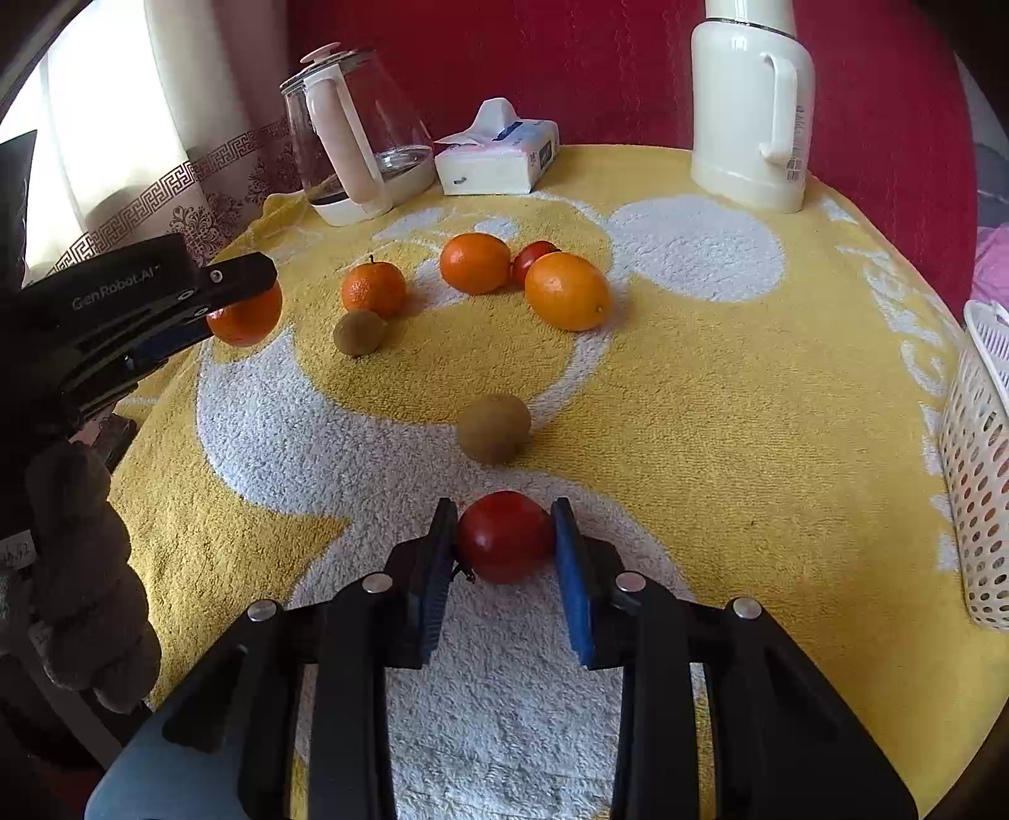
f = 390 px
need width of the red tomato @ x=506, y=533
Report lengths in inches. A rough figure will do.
1
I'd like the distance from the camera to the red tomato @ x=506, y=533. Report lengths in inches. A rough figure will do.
4
